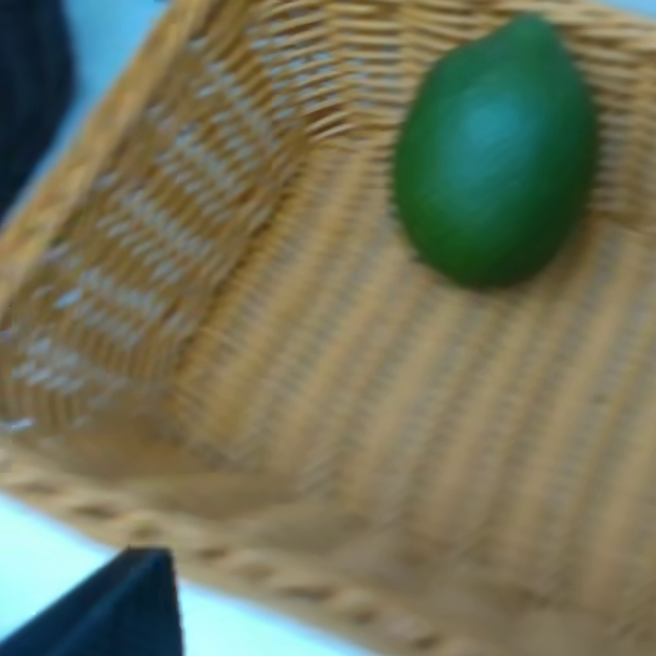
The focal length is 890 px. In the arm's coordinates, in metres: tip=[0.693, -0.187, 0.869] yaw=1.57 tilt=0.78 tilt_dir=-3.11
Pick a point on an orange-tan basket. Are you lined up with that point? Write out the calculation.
Orange-tan basket: pixel (541, 488)
Where the gripper would land if it went straight down: (493, 641)
Error right in the image ≈ 0.015 m
Error up in the image ≈ 0.046 m
Image right, in the arm's axes = (cos(yaw), sin(yaw)) = (cos(1.57), sin(1.57)) = (0.001, 1.000)
Image up, in the arm's axes = (-sin(yaw), cos(yaw)) = (-1.000, 0.001)
Move = error right × image right + error up × image up = 0.015 × (0.001, 1.000) + 0.046 × (-1.000, 0.001) = (-0.046, 0.015) m
Goal = tip + move = (0.693, -0.187) + (-0.046, 0.015) = (0.647, -0.172) m
Distance to move = √((-0.046)² + 0.015²) = 0.048 m
Lined up (within 0.02 m)? 0.048 ≥ 0.02, so no
